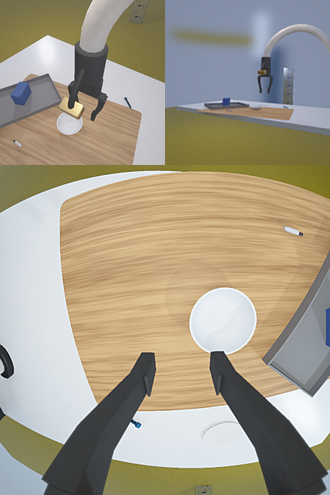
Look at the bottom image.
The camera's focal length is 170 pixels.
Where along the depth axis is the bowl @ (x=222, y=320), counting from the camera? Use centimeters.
23.1
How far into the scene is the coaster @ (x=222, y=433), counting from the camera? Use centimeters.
30.5
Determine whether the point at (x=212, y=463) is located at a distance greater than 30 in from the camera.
Nope
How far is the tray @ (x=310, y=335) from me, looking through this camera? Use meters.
0.224
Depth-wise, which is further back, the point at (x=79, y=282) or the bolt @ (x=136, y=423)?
bolt @ (x=136, y=423)
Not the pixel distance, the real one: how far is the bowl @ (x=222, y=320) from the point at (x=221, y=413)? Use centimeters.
18.9
